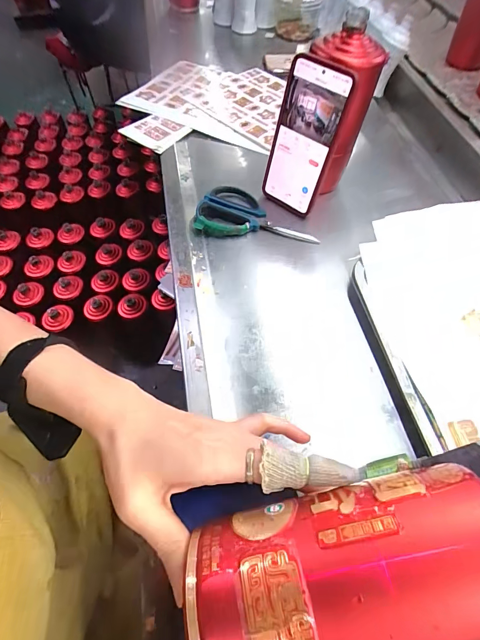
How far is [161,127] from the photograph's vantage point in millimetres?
565

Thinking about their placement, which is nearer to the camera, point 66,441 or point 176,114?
point 66,441

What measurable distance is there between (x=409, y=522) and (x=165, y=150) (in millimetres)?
555

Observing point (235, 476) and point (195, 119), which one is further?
point (195, 119)

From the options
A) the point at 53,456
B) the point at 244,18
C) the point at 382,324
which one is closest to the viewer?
the point at 53,456

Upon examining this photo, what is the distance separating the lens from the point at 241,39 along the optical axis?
86.4cm

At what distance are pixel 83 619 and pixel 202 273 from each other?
0.349 meters

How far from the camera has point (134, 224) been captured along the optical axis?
1.043m

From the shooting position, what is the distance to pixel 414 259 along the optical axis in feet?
1.392

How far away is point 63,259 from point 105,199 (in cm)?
30.0

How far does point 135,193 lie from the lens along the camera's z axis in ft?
3.748

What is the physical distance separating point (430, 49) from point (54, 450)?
1069 millimetres

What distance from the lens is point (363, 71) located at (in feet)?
1.234

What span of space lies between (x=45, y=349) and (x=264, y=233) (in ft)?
0.972

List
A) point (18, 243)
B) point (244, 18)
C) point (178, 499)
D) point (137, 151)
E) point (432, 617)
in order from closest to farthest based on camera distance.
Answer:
point (432, 617)
point (178, 499)
point (244, 18)
point (18, 243)
point (137, 151)

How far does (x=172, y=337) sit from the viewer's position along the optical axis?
0.672 meters

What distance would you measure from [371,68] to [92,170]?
104.0 cm

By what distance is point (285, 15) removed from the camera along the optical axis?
867 millimetres

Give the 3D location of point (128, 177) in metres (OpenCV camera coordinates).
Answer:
(-0.377, -0.478, 1.153)

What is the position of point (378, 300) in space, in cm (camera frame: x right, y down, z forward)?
(16.4, -2.3, 40.8)

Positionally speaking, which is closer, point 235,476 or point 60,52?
point 235,476

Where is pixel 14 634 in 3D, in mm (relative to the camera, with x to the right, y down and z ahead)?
(-100, 139, 152)

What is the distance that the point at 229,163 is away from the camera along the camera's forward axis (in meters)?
0.572
